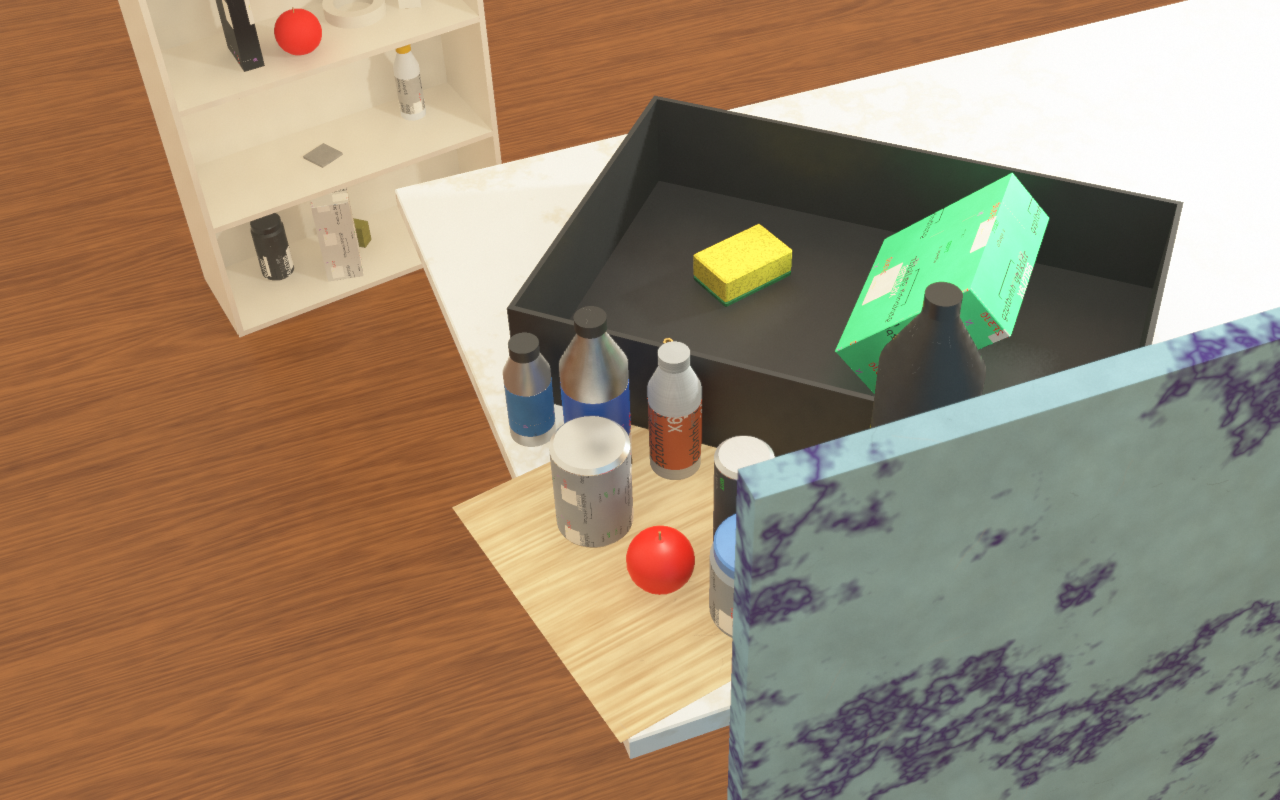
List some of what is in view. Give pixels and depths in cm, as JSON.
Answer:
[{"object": "bottle", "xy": [674, 414], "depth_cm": 136.6}, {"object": "can", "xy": [592, 481], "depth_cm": 130.2}]

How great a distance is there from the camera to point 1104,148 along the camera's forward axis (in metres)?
1.803

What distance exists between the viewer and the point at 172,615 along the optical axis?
93.43 inches

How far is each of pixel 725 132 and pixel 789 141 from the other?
0.078 m

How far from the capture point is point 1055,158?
1.791 m

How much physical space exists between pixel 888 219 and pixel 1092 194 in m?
0.234

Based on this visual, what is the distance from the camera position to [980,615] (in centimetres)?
79.5

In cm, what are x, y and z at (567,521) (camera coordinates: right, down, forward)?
(-6.8, 11.3, 135.4)

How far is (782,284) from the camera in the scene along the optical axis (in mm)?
1632

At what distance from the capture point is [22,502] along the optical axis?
100.67 inches

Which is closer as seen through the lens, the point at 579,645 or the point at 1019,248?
the point at 579,645

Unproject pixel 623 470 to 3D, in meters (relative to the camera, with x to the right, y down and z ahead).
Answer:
(-0.015, 0.064, 1.316)

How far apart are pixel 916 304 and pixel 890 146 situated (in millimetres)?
267

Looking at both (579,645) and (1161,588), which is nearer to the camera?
(1161,588)

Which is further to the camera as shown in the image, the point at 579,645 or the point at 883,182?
the point at 883,182

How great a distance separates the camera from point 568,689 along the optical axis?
225.2 centimetres

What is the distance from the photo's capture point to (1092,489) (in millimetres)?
749

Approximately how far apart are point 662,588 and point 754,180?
0.609 m
